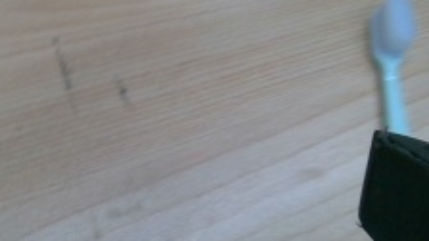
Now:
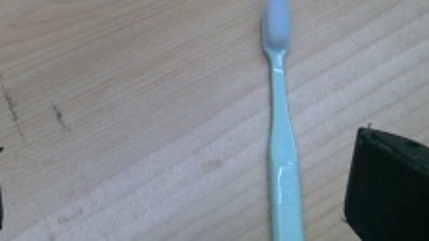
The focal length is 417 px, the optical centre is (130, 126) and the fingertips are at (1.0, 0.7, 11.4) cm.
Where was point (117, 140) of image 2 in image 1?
[193, 129]
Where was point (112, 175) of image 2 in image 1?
[183, 168]
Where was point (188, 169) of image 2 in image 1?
[280, 174]
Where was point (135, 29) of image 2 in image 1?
[220, 15]
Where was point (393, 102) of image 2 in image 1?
out of view
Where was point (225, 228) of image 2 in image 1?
out of view
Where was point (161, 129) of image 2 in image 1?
[248, 124]
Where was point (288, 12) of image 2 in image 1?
[410, 17]
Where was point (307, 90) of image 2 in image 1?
[424, 107]
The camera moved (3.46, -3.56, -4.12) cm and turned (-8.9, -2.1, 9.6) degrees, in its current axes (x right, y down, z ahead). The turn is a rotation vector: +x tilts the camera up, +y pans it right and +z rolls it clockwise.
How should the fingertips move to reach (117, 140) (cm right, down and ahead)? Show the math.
Same point in image 1: (193, 129)
Lens distortion: small
With the camera's turn undone = (193, 129) rotated by (8.9, 2.1, -9.6) degrees = (204, 52)
Parallax in y = 52 - 140 = -88 px
Pixels from centre = 52 - 126 = -74 px
Depth = (focal length · move down - pixels from centre · move ahead) / parallax = (417 · (-3.56) - (-74) · (-4.12)) / (-88) = (-1484.52 - 304.88) / (-88) = -1789.4 / (-88) = 20.3 cm
Right of the camera = (x - centre x) · depth / focal length = (117 - 130) · 20.3 / 417 = -0.6 cm
Down from the camera = (y - centre y) · depth / focal length = (140 - 126) · 20.3 / 417 = 0.7 cm
From the fingertips = (right, down, depth) - fingertips = (-0.6, 0.7, 20.3) - (1.0, 0.7, 11.4) = (-1.6, 0.0, 8.9) cm
Would the fingertips close on that exact spot? no
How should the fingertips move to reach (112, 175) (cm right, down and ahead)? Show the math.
Same point in image 1: (183, 168)
Lens distortion: small
With the camera's turn undone = (183, 168) rotated by (8.9, 2.1, -9.6) degrees = (199, 93)
Parallax in x = 199 - 112 = 87 px
Pixels from centre = 199 - 130 = 69 px
Depth = (focal length · move right - pixels from centre · move ahead) / parallax = (417 · 3.46 - 69 · (-4.12)) / 87 = (1442.82 - (-284.28)) / 87 = 1727.1 / 87 = 19.9 cm
Right of the camera = (x - centre x) · depth / focal length = (112 - 130) · 19.9 / 417 = -0.9 cm
Down from the camera = (y - centre y) · depth / focal length = (175 - 126) · 19.9 / 417 = 2.3 cm
From the fingertips = (right, down, depth) - fingertips = (-0.9, 2.3, 19.9) - (1.0, 0.7, 11.4) = (-1.9, 1.6, 8.5) cm
Would the fingertips close on that exact spot? no
